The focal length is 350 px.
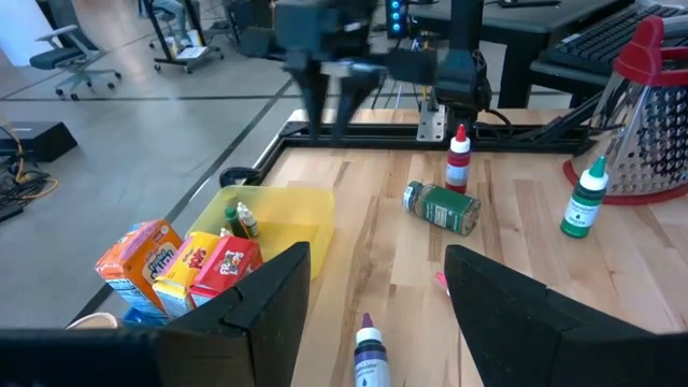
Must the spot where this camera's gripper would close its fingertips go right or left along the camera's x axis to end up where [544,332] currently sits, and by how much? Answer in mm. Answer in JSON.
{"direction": "right", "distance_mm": 25}

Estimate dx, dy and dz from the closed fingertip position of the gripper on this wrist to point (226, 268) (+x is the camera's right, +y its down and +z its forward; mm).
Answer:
(-131, 54, 239)

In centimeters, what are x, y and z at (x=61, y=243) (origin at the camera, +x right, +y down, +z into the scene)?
(-163.0, 27.7, 197.0)

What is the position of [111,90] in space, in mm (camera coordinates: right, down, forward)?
(-2783, -1235, 4075)

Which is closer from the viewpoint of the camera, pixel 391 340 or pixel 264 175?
pixel 391 340

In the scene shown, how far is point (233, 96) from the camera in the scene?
3526mm

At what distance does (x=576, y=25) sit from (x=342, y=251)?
2.396 feet

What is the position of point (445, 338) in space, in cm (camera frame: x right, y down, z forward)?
(11.9, 17.1, 41.5)

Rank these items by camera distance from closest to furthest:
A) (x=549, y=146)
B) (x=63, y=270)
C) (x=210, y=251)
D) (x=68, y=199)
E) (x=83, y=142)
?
1. (x=210, y=251)
2. (x=549, y=146)
3. (x=63, y=270)
4. (x=68, y=199)
5. (x=83, y=142)

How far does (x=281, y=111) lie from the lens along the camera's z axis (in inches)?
122.44

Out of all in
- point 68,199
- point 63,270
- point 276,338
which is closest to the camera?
point 276,338

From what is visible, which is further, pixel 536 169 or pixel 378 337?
pixel 536 169

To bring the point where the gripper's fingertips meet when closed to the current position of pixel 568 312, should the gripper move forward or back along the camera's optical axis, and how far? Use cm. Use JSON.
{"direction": "back", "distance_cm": 4.5}

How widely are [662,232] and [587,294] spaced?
0.584ft

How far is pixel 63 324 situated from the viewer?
1.53 metres

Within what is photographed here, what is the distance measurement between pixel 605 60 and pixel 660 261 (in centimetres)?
39.8

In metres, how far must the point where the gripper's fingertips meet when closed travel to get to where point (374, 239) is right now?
0.45

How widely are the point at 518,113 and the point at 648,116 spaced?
32.7 cm

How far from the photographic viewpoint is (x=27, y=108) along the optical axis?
3.88 m

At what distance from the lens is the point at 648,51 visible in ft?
1.35

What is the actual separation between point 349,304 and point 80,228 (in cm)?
226.9

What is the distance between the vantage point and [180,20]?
411.3 cm

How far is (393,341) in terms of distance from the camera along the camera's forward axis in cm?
41.9

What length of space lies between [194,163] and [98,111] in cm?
194.1

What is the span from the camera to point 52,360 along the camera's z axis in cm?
3.5

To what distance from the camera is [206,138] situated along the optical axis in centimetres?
282.7
